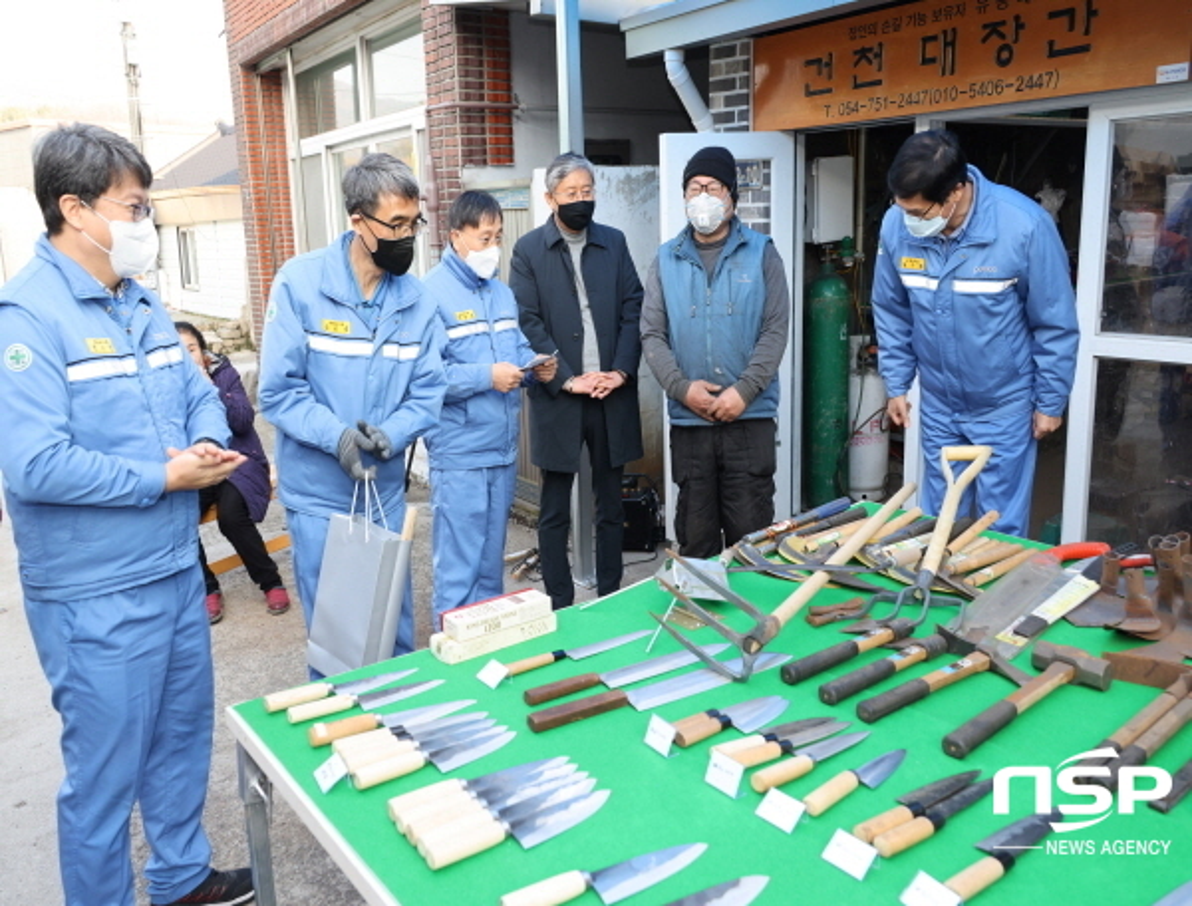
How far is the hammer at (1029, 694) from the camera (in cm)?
210.7
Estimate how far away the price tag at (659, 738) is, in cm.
196.8
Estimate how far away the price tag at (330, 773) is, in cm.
189.3
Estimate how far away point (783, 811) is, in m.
1.73
